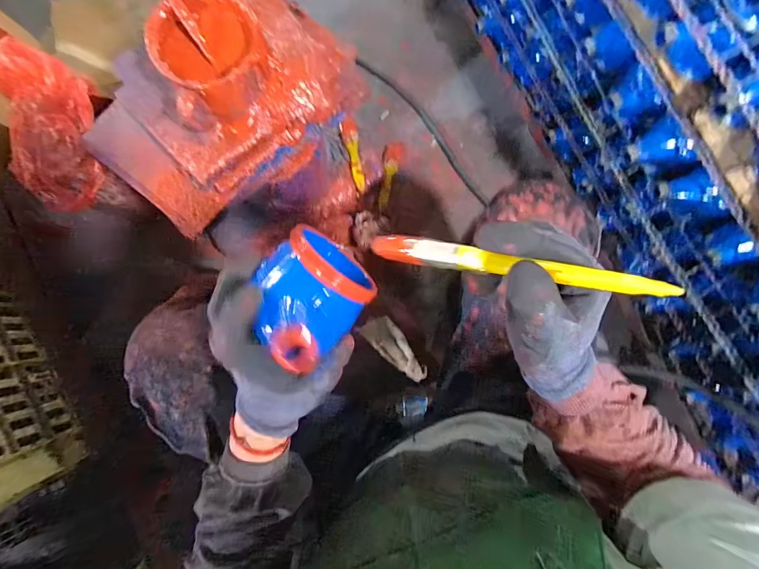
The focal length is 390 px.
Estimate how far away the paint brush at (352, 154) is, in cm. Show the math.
Edges: (345, 118), (360, 194)
True size parallel to the image plane ≈ 16.2 cm
Size in pixels = √((360 - 345)² + (194 - 118)²) = 77 px
Depth = focal length · true size / size in pixels = 390 · 16.2 / 77 = 82.1 cm
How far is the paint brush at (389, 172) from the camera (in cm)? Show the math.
Edges: (400, 143), (378, 211)
True size parallel to the image plane ≈ 16.0 cm
Size in pixels = √((400 - 378)² + (211 - 143)²) = 71 px
Depth = focal length · true size / size in pixels = 390 · 16.0 / 71 = 87.9 cm
